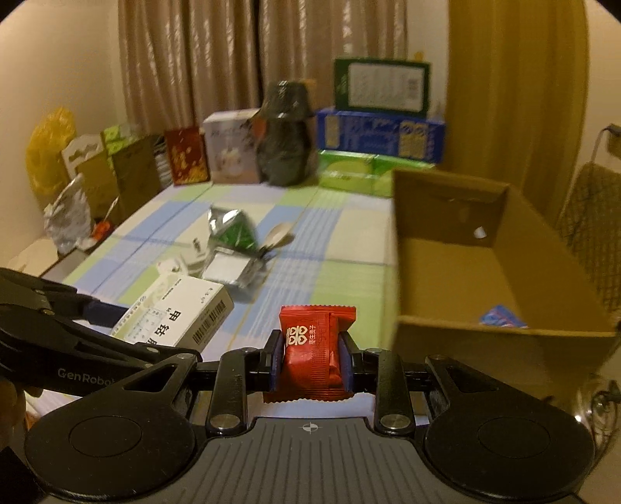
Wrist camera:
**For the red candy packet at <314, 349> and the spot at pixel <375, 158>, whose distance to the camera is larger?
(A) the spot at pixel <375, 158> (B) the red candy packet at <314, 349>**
A

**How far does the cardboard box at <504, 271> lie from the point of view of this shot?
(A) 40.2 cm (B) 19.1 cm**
A

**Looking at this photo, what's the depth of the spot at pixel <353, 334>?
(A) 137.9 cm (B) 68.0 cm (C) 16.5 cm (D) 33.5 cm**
D

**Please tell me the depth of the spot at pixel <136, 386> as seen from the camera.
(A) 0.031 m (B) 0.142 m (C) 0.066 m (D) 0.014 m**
C

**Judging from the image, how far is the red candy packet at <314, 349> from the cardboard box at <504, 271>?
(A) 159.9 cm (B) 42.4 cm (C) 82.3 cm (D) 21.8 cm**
B

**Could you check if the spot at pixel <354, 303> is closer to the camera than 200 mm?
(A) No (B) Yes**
A

